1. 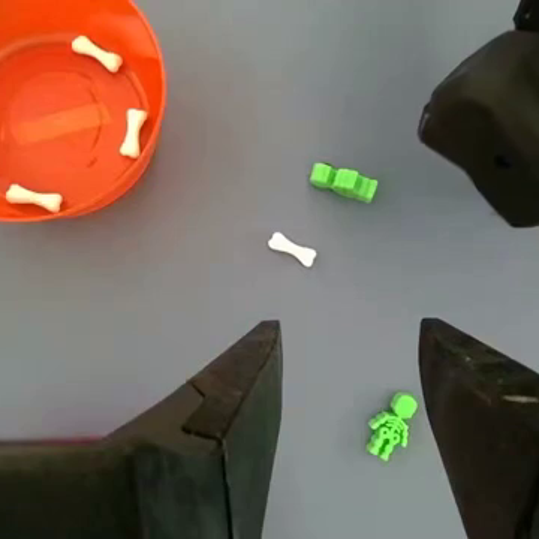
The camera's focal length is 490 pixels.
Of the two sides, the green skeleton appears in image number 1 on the right.
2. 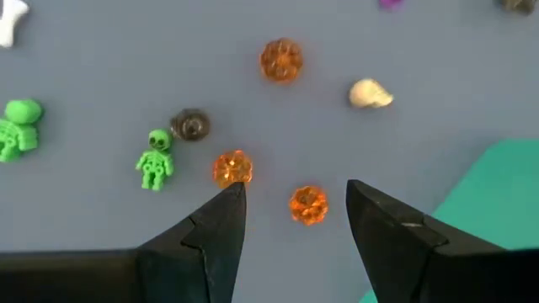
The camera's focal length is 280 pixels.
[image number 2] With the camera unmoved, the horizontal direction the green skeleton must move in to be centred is right.
